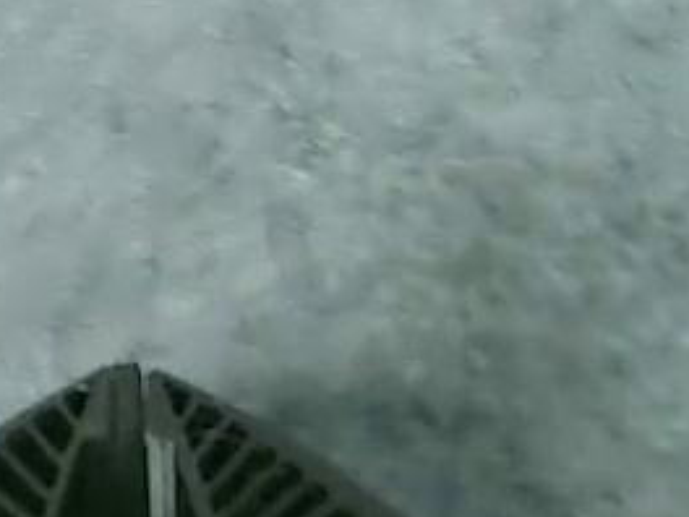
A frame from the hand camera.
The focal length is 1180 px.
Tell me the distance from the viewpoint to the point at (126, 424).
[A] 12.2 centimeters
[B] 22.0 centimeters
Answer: A
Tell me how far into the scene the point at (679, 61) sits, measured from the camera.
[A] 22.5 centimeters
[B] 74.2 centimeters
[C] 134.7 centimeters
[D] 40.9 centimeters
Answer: A
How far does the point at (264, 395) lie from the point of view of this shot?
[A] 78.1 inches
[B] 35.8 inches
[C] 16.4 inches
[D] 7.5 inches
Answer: D
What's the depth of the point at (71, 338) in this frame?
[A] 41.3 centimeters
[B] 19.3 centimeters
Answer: B
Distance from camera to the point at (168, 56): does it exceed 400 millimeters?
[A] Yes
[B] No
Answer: B
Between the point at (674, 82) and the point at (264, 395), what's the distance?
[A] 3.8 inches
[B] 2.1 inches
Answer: A
